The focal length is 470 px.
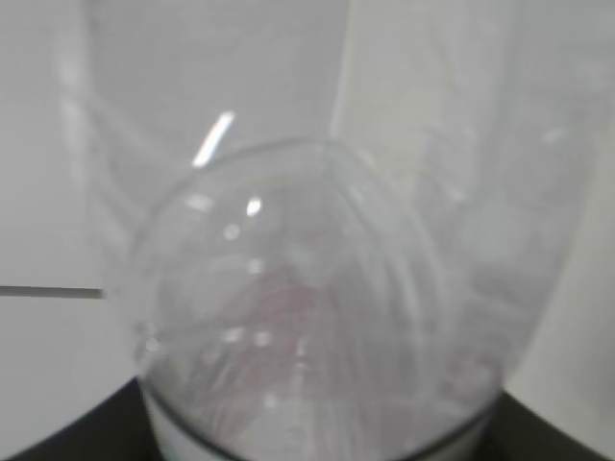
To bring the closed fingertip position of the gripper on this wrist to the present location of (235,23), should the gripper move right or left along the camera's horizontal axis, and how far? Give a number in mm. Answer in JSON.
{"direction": "left", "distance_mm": 51}

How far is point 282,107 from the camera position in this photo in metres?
0.348

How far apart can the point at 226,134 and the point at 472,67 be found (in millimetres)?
187

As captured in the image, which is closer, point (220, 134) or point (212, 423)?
point (212, 423)

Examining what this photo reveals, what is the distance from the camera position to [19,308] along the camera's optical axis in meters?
0.367

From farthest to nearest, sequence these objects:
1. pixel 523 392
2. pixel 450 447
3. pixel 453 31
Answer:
pixel 453 31, pixel 523 392, pixel 450 447

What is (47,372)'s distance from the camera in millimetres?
371

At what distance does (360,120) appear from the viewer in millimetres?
357

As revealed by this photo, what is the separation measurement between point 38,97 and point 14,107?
0.019 metres

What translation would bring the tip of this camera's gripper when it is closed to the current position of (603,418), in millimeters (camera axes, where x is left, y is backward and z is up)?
(-141, -111, -64)

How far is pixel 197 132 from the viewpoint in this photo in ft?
1.157

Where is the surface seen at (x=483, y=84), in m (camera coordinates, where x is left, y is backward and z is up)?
(-0.129, -0.348, 0.096)

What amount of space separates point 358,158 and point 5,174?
0.265 metres

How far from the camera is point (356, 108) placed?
1.161ft

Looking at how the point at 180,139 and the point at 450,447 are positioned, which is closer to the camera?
the point at 450,447

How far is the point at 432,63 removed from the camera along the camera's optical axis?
1.133ft

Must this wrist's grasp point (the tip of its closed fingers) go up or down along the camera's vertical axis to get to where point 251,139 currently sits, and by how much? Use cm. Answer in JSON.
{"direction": "up", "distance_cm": 9.2}

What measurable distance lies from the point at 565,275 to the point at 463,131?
131 millimetres

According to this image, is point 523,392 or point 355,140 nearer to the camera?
point 523,392

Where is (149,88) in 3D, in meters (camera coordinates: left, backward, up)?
(0.113, -0.340, 0.090)

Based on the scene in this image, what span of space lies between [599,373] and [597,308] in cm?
3.1

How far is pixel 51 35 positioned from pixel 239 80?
124 millimetres

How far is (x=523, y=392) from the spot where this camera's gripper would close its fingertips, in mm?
236

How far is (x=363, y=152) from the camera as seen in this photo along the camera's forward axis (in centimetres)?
36.3

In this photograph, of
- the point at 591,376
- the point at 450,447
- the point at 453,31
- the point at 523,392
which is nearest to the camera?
the point at 450,447

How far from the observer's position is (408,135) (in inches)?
14.11

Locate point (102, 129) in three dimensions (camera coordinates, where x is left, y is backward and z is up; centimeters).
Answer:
(15.0, -34.7, 6.3)
